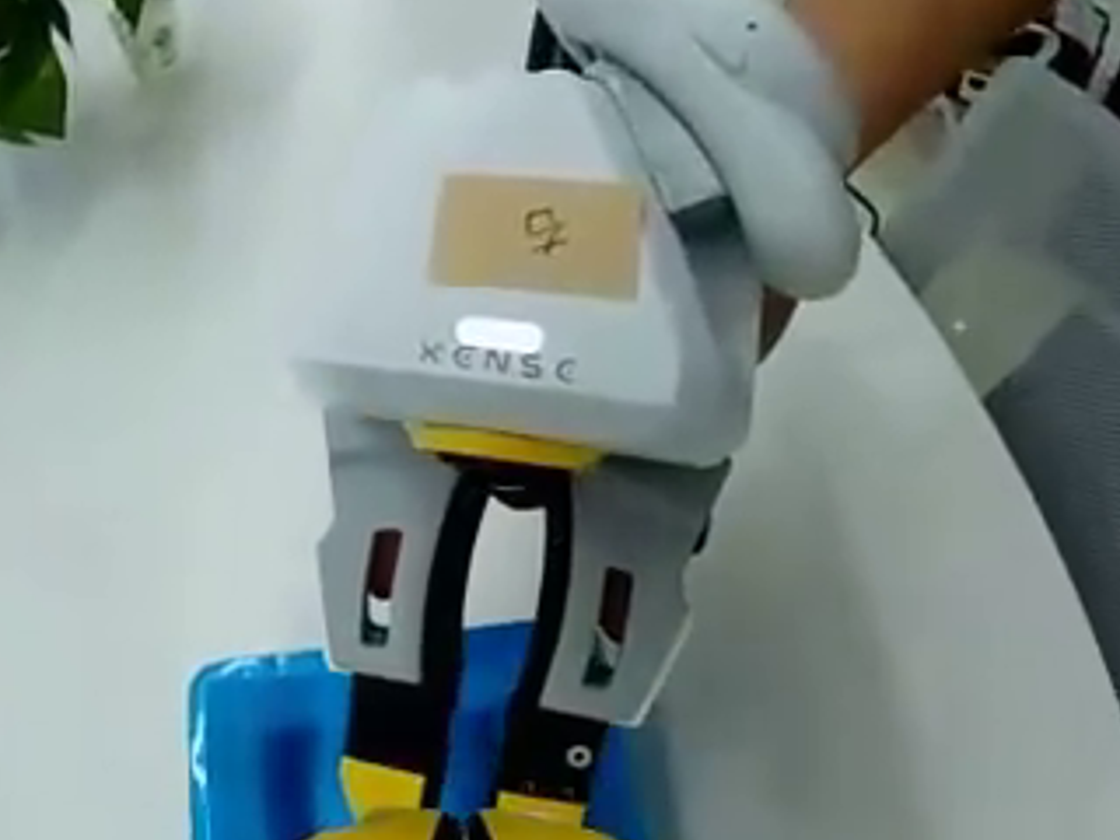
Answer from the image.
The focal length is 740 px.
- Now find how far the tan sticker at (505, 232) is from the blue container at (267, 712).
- 18.6 centimetres
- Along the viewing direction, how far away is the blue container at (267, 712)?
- 22.5 centimetres
